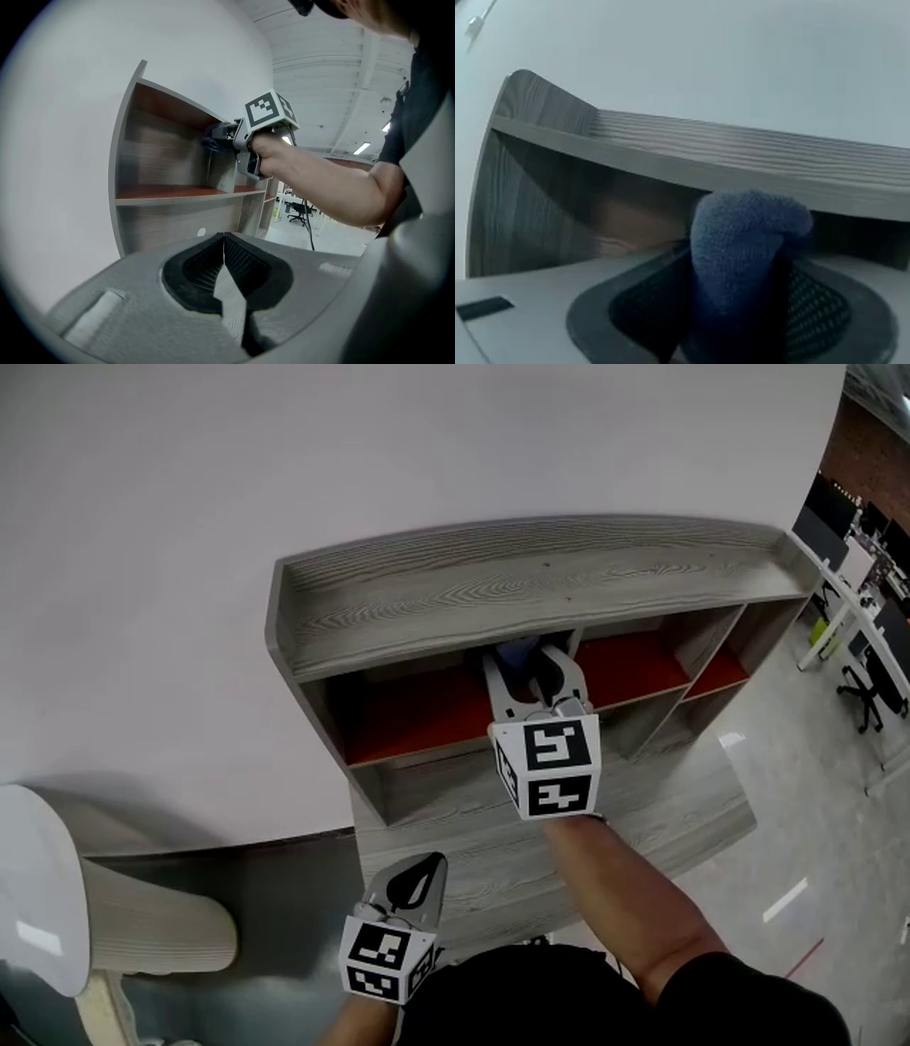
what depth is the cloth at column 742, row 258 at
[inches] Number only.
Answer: 3.5
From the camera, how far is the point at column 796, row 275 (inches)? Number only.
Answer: 3.1
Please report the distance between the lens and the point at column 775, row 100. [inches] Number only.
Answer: 8.4
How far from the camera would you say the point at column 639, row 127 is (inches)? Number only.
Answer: 10.3
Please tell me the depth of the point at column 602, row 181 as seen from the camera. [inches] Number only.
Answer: 11.4
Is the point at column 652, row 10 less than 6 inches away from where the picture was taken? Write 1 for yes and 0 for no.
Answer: 0
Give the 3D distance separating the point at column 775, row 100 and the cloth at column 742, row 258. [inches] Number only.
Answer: 7.4
